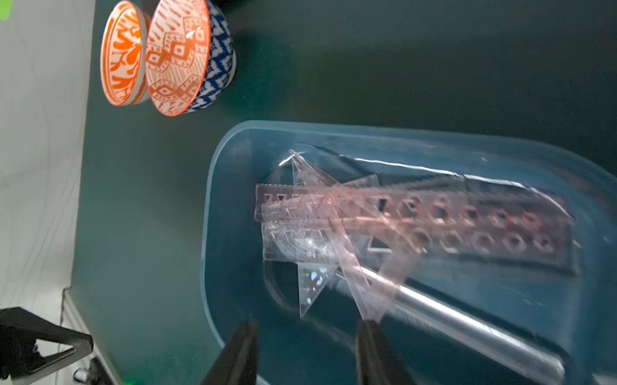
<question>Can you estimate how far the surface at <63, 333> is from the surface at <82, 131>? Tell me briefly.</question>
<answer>Around 47.8cm.</answer>
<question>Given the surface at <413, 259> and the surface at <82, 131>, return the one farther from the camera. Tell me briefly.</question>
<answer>The surface at <82, 131> is more distant.</answer>
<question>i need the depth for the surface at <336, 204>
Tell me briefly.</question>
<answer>Roughly 22.3cm from the viewpoint.</answer>
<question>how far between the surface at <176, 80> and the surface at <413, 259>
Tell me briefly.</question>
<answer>roughly 26.3cm</answer>
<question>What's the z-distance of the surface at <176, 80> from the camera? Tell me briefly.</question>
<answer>28.5cm.</answer>
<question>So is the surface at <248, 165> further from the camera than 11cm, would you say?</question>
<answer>Yep.</answer>
